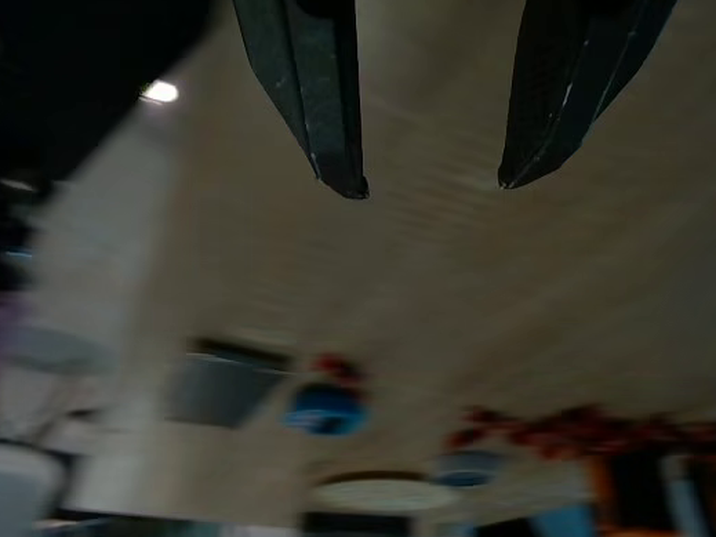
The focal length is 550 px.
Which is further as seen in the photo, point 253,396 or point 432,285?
point 253,396

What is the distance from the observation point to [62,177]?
24.4cm

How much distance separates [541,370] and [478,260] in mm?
158

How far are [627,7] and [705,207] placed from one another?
0.721ft

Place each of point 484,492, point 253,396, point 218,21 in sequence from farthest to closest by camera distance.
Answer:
point 484,492 → point 253,396 → point 218,21

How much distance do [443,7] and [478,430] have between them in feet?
1.372

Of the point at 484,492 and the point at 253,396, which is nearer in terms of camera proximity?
the point at 253,396

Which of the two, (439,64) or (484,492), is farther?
(484,492)

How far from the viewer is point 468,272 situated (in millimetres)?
296

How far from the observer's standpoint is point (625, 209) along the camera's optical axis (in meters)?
0.247

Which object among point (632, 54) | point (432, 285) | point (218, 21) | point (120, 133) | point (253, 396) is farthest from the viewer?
point (253, 396)

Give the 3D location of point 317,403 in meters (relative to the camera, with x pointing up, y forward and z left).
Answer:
(-0.103, 0.427, 0.030)

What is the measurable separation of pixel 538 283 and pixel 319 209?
5.15 inches

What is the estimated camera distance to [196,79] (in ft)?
0.651

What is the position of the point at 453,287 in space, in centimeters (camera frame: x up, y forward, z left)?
(-1.1, 30.9, -5.4)

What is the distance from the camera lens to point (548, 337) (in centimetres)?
35.7

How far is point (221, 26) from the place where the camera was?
0.181 metres

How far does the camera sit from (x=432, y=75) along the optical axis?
192 mm

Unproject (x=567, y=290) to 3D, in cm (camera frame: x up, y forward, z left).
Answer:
(-1.2, 30.7, -11.8)

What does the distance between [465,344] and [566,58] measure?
0.309 m

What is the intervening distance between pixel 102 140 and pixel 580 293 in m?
0.251

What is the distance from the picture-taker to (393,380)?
42.1 centimetres

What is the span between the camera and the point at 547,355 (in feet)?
1.246
